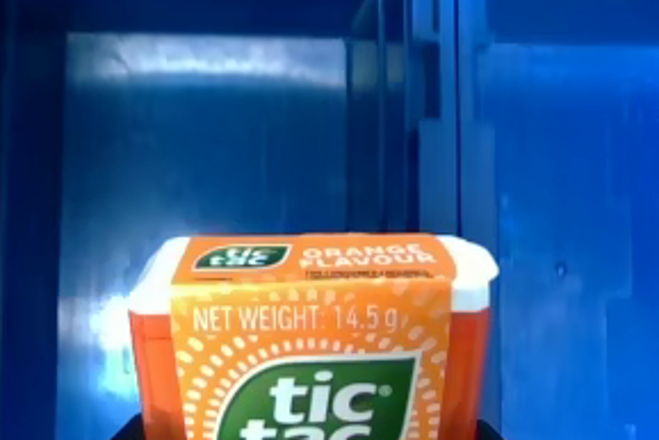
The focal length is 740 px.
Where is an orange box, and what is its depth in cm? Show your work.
Pixel: (308, 336)
Edge pixels: (144, 418), (475, 418)
Apparent size = 475 - 144 = 331 px
Actual size ≈ 3.5 cm
Depth = focal length · actual size / apparent size = 740 · 3.5 / 331 = 7.8 cm
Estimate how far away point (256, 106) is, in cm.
21.0
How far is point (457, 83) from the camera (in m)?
0.133
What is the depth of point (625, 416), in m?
0.212
